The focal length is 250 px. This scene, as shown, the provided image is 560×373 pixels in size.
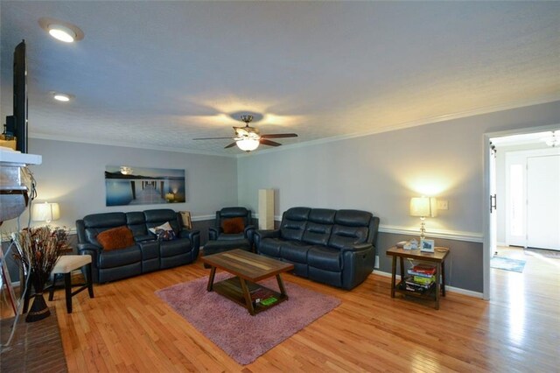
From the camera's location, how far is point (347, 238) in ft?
12.9

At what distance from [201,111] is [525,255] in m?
6.56

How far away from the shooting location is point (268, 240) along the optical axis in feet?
14.4

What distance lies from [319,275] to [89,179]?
425cm

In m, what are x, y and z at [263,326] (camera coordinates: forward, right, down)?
(2.53, -0.17, 1.44)

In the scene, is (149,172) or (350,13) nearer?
(350,13)

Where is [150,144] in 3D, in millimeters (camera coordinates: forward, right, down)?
(4871, -2561, -825)

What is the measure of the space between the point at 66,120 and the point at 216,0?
3.21 m

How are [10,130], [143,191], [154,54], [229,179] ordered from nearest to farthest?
[10,130], [154,54], [143,191], [229,179]

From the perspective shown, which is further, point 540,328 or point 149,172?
point 149,172

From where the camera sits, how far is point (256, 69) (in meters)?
1.96

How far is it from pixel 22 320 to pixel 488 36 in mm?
4088

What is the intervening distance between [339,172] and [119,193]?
413cm

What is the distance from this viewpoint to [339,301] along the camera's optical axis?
306cm

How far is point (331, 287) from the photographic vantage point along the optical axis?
351 centimetres

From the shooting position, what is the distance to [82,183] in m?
4.25

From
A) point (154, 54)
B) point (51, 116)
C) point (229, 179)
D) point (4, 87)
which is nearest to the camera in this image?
point (154, 54)

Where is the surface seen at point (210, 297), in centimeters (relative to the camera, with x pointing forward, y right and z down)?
(319, -90, 144)

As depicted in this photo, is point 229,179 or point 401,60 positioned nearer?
point 401,60

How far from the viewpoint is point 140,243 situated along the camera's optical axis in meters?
4.06

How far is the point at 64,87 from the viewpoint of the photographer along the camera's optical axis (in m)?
2.24

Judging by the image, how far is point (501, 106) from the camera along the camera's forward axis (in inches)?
114

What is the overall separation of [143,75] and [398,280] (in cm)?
409
